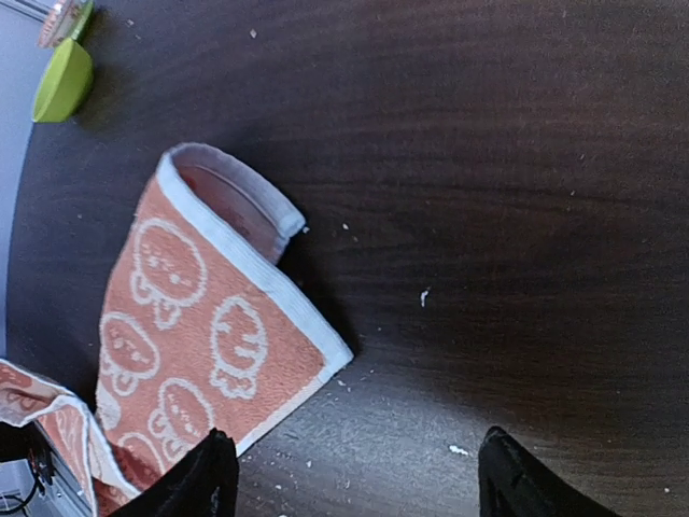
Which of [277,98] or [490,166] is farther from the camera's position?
[277,98]

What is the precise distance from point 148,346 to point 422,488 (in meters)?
0.18

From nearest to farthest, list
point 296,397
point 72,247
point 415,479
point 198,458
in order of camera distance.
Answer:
1. point 198,458
2. point 415,479
3. point 296,397
4. point 72,247

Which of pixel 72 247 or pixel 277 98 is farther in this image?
pixel 72 247

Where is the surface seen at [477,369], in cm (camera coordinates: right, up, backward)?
(5.2, -4.6, -13.8)

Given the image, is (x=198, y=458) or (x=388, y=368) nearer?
(x=198, y=458)

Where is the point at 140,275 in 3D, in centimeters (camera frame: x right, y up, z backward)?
(-11.8, -1.1, -18.2)

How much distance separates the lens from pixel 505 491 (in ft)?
0.24

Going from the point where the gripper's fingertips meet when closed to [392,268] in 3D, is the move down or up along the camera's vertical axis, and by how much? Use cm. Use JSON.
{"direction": "up", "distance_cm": 4.9}

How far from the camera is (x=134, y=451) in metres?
0.21

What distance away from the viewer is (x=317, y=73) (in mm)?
187

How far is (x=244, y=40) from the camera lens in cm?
21.8

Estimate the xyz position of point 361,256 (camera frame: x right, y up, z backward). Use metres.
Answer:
(0.005, 0.000, -0.165)

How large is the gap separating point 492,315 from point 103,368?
0.820 ft

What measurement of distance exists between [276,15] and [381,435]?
0.26 m

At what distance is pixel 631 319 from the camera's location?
11.3cm

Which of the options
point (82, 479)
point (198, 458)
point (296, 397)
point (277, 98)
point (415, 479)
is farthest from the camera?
point (82, 479)

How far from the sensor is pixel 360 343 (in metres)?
0.16

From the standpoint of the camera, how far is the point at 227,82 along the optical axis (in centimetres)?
21.8

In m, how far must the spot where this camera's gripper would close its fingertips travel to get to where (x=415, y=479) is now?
0.07

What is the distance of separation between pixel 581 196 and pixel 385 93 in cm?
10.3

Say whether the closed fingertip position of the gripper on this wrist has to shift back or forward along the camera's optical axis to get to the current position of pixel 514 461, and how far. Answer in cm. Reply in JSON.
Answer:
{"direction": "back", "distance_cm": 2.2}

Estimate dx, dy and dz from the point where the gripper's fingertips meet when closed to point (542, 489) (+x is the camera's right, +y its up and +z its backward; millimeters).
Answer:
(38, 7, 35)

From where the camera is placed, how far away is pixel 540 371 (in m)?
0.13

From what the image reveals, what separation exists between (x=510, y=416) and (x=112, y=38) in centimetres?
54.3

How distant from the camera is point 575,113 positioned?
0.420 ft

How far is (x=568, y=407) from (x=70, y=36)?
2.349 feet
